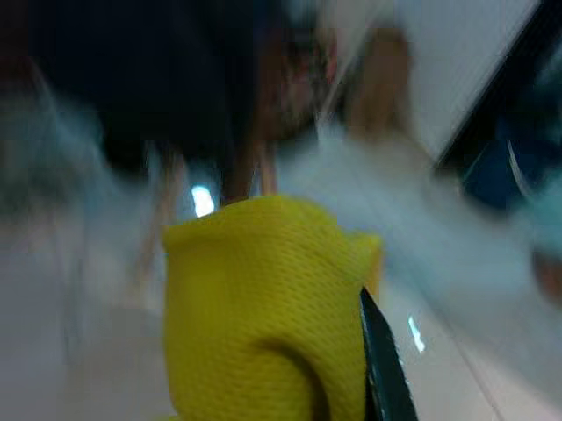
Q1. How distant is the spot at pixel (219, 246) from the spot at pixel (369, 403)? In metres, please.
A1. 0.04 m.

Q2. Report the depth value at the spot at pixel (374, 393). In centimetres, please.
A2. 6 cm.

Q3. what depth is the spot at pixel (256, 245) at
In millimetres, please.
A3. 66 mm.

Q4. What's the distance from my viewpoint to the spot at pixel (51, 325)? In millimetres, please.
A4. 870 mm.

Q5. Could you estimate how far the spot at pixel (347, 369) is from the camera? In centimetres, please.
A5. 6 cm.

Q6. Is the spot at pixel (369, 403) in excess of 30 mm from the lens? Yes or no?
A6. Yes.

